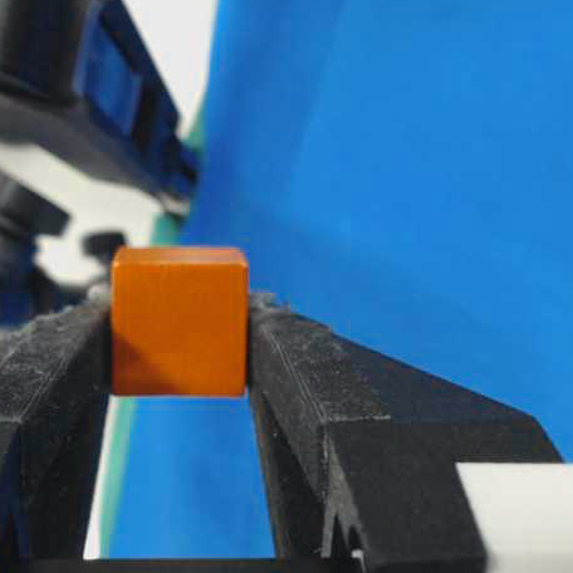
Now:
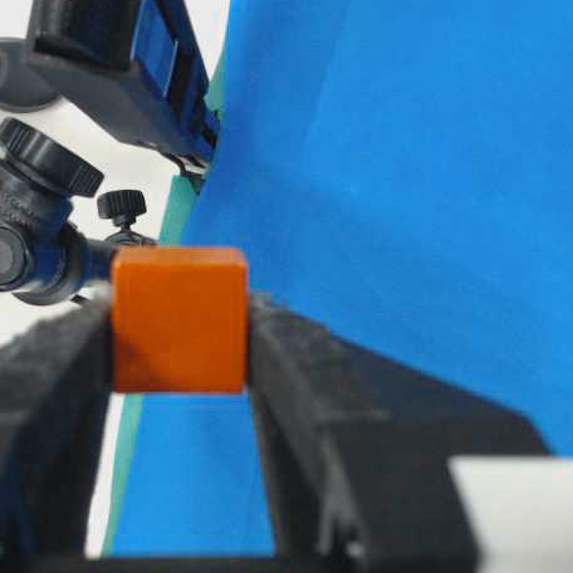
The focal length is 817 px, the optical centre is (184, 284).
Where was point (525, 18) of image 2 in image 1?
[511, 49]
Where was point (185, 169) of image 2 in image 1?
[166, 206]
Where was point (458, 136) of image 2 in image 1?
[444, 169]
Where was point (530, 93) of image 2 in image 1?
[518, 125]
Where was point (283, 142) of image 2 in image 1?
[266, 176]
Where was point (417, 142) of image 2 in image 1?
[403, 176]
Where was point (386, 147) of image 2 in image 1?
[371, 181]
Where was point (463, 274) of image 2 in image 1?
[451, 311]
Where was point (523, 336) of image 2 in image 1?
[514, 374]
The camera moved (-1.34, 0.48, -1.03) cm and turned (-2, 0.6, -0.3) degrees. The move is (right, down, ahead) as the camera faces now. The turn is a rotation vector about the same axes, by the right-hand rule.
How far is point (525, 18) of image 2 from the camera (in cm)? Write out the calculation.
In image 1: (511, 49)
Lens distortion: small
With the camera's turn undone = (511, 49) rotated by (2, -0.6, 0.3) degrees = (506, 21)
Parallax in x = 506 - 525 = -19 px
Pixels from centre = 506 - 184 = 322 px
Depth = (focal length * move right - pixels from centre * move ahead) / parallax = (817 * (-1.34) - 322 * (-1.03)) / (-19) = (-1094.78 - (-331.66)) / (-19) = -763.12 / (-19) = 40.2 cm
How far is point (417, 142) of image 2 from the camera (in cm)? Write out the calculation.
In image 1: (403, 176)
Lens distortion: small
With the camera's turn undone = (403, 176) rotated by (2, -0.6, 0.3) degrees = (396, 148)
Parallax in x = 396 - 417 = -21 px
Pixels from centre = 396 - 184 = 212 px
Depth = (focal length * move right - pixels from centre * move ahead) / parallax = (817 * (-1.34) - 212 * (-1.03)) / (-21) = (-1094.78 - (-218.36)) / (-21) = -876.42 / (-21) = 41.7 cm
